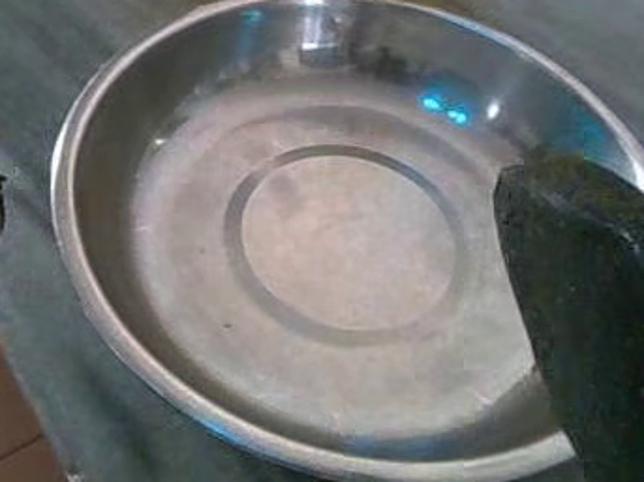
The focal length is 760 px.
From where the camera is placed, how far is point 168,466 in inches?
6.98

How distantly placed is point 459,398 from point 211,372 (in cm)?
5.8

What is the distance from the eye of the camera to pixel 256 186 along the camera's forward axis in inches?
8.67

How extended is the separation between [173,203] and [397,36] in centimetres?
9.1

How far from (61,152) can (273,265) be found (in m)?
0.064

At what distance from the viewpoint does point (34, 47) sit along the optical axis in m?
0.254

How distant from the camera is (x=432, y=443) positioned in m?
0.176

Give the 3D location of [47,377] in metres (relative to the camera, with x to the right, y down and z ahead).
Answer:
(-0.068, 0.034, 0.186)

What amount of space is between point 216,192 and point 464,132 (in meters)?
0.077

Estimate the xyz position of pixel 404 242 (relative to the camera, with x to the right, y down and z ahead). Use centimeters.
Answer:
(2.2, 0.0, 21.5)

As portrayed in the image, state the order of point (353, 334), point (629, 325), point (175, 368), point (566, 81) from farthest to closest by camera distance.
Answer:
point (566, 81) > point (353, 334) > point (175, 368) > point (629, 325)

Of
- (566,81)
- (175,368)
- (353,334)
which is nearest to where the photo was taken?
(175,368)

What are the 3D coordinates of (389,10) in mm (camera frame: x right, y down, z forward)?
(21, -73, 238)

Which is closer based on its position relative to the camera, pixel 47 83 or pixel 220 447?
pixel 220 447

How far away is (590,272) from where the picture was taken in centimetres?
8.1

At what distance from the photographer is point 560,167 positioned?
96 mm

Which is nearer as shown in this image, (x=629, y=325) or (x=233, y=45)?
(x=629, y=325)

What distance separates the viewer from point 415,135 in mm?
234

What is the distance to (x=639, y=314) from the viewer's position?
0.241 ft

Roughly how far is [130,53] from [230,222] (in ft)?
0.185

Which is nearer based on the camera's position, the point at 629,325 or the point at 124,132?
the point at 629,325

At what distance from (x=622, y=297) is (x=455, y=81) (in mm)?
172

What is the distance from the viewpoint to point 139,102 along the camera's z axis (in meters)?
0.213
